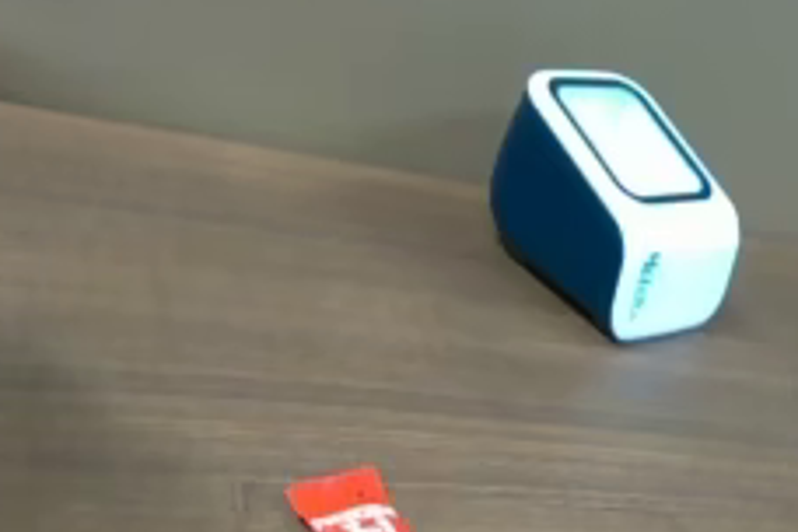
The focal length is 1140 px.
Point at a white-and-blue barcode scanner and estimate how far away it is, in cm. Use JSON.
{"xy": [610, 204], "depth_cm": 51.6}
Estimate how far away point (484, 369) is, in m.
0.49
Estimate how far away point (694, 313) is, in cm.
57.1
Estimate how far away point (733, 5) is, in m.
0.63
